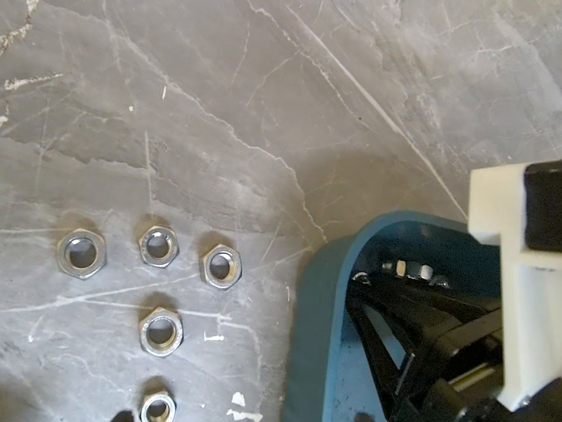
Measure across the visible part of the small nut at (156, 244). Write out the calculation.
Physical span ≈ 2.2 cm
Edges: (145, 233), (172, 260)
Span in pixels = √((172 − 145)² + (260 − 233)²) = 38 px
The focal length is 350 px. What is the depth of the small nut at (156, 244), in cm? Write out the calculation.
Distance = focal length × physical span ÷ span in pixels = 350 × 2.2 ÷ 38 = 20.3 cm
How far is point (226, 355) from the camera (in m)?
0.216
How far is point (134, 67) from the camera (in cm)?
21.2
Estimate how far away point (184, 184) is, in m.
0.216
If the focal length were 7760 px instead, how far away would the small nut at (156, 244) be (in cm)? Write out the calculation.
Distance = focal length × physical span ÷ span in pixels = 7760 × 2.2 ÷ 38 = 449.3 cm
